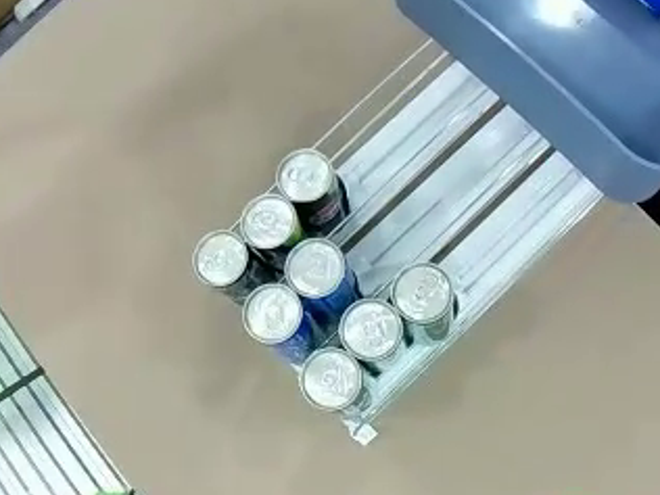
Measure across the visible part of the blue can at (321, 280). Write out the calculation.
Real size ~ 4.7 cm
Endpoints: (301, 296), (346, 262)
Size in pixels = sqrt((346 - 301)**2 + (296 - 262)**2) = 56 px
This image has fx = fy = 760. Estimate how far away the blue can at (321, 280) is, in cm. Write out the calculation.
Depth = focal length * real size / size in pixels = 760 * 4.7 / 56 = 63.8 cm
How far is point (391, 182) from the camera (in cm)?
78.3
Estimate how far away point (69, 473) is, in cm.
92.7
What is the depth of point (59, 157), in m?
0.865
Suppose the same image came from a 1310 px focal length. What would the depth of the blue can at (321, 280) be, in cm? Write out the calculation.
Depth = focal length * real size / size in pixels = 1310 * 4.7 / 56 = 109.9 cm
